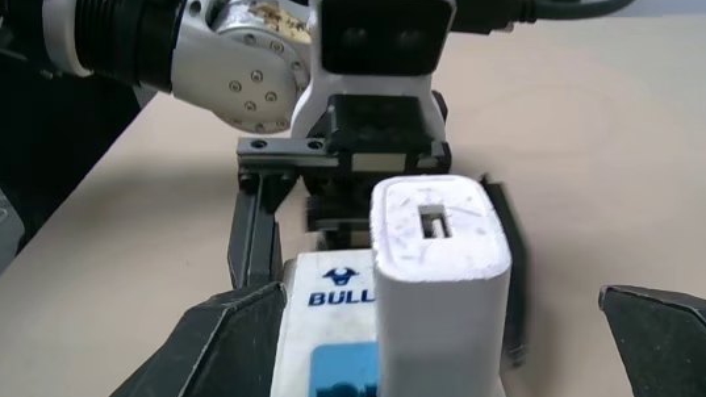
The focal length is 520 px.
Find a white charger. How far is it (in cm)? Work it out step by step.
Pixel: (441, 249)
Endpoints: (377, 322), (503, 315)
Size in pixels = √((503 − 377)² + (322 − 315)²) = 126 px
Real size ≈ 2.3 cm
Depth = focal length × real size ÷ size in pixels = 520 × 2.3 ÷ 126 = 9.5 cm
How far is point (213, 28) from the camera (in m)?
0.24
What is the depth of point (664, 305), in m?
0.08
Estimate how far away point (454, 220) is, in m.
0.10
